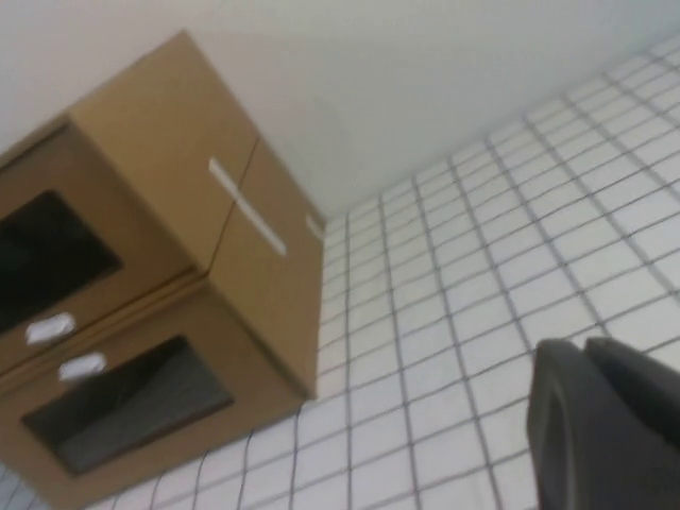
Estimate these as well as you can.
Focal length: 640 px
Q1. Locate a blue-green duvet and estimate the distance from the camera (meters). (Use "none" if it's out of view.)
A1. none

Q2. Find any boxes. Give the pixel, then the depth in meters. (Use "none" if it's out of view.)
A2. [160, 139], 0.502 m

